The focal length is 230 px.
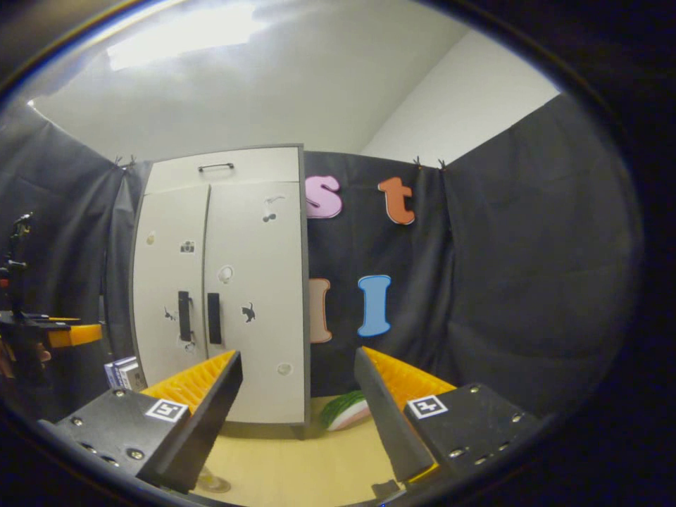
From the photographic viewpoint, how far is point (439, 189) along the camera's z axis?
3.899 ft

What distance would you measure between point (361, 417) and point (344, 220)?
98.6 centimetres

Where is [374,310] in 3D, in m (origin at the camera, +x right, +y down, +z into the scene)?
(0.175, 0.292, 0.992)

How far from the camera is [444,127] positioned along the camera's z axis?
138.7cm

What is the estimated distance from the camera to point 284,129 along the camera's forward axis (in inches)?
86.59

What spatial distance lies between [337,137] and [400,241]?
2174mm

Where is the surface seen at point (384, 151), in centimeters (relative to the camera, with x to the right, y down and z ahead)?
(55.3, -125.4, 223.4)

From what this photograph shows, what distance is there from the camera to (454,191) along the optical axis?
3.695ft

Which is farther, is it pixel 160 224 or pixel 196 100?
pixel 196 100

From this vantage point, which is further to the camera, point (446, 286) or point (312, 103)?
point (312, 103)

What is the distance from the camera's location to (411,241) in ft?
3.591

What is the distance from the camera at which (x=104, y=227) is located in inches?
22.16

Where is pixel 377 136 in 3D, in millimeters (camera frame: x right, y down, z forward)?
(541, -1600, 2396)

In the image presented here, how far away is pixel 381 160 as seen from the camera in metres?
1.149

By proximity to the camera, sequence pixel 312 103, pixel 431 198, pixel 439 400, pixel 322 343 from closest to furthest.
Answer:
pixel 439 400 → pixel 322 343 → pixel 431 198 → pixel 312 103

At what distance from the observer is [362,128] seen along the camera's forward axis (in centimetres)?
239.3

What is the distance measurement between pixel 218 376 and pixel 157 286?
1.874ft

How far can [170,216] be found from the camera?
0.516m

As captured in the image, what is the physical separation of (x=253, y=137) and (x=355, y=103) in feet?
4.142

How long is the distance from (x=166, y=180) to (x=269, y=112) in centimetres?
196.3

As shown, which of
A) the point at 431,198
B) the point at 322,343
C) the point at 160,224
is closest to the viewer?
the point at 160,224

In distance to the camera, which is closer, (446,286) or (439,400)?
(439,400)

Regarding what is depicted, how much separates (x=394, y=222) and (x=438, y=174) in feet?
1.727
